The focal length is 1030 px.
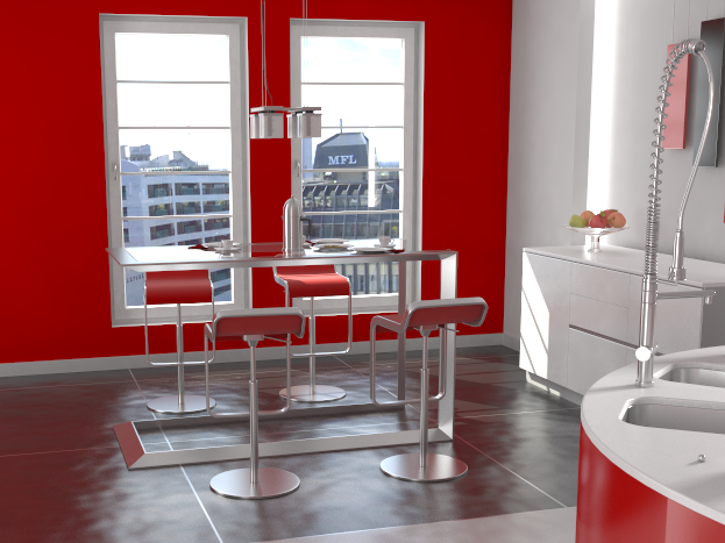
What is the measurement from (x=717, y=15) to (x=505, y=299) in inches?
109

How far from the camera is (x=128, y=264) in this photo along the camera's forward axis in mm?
4772

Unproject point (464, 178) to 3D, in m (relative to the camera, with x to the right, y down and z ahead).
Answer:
(0.76, -0.69, 7.80)

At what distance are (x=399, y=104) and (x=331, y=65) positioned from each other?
0.59 meters

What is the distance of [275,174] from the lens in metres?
7.33

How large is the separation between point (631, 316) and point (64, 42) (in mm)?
3987

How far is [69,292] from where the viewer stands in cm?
695

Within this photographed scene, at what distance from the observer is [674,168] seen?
6.33 metres

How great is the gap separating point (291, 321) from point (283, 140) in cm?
310

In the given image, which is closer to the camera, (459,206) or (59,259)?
(59,259)

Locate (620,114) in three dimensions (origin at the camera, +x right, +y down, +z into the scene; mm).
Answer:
(1661, -1008, 6847)

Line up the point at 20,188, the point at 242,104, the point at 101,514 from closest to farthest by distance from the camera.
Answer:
the point at 101,514 < the point at 20,188 < the point at 242,104

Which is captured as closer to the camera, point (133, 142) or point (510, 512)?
point (510, 512)

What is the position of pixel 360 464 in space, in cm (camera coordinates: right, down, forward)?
(-1, 94, 501)

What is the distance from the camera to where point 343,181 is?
763 cm

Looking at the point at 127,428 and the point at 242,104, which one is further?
the point at 242,104

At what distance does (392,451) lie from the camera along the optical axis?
5.23m

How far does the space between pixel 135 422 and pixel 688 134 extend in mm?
3588

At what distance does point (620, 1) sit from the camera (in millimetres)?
6820

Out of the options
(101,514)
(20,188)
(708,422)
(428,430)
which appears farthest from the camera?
(20,188)

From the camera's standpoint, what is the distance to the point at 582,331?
19.8 ft

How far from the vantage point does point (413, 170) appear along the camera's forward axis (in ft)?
25.6

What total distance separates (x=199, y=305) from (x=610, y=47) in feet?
10.8
